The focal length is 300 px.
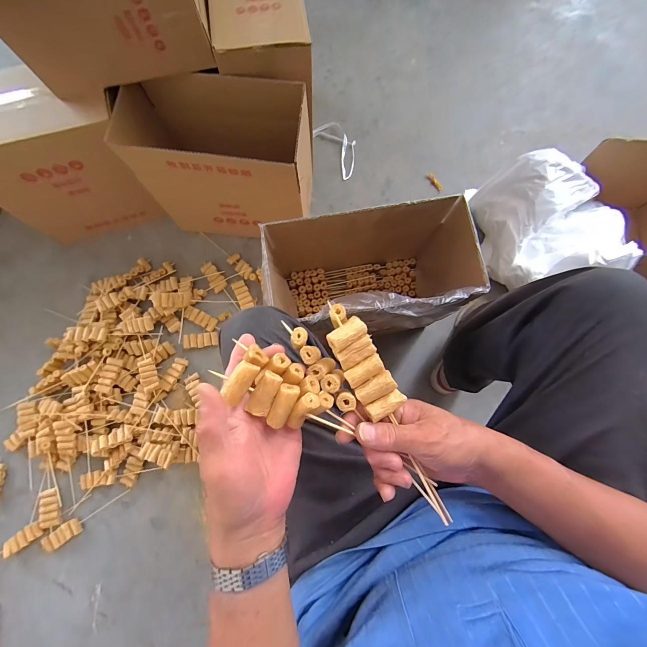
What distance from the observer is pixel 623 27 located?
0.962 meters

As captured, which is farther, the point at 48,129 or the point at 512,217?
the point at 512,217

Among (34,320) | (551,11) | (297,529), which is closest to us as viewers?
(297,529)

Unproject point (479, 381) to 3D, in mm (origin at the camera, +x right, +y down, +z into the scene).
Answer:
(344, 127, 662)

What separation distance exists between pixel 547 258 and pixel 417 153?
1.677 feet

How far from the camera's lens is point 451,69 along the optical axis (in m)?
1.064

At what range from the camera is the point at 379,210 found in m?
0.559

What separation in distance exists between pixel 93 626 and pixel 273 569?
814 millimetres

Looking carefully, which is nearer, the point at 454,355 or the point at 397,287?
the point at 454,355

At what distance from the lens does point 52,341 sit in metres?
0.800

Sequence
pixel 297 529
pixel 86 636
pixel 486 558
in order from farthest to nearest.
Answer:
pixel 86 636 → pixel 297 529 → pixel 486 558

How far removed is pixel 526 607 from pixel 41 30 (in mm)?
955

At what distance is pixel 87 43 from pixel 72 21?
3.6 centimetres

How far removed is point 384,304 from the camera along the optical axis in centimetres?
51.2

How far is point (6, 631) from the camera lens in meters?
0.682

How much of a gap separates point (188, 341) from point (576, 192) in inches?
40.16

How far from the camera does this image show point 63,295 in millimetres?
920

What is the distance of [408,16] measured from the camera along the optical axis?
982 millimetres

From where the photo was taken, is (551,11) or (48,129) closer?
(48,129)

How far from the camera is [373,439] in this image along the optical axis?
26.8 cm

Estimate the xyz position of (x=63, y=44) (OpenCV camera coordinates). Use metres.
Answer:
(-0.448, -0.481, 0.520)

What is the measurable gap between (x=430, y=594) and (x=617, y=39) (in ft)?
5.170

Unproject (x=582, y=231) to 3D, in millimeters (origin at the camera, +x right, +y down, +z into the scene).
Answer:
(612, -218, 711)
